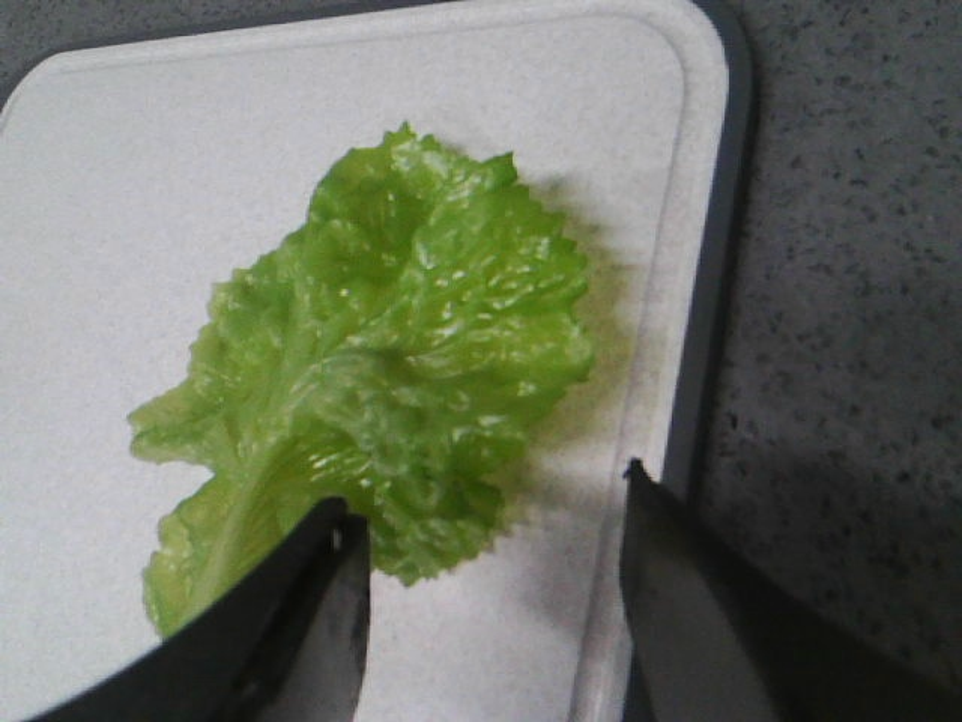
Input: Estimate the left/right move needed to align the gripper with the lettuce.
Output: 0.024 m left
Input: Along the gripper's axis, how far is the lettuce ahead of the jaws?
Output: 0.051 m
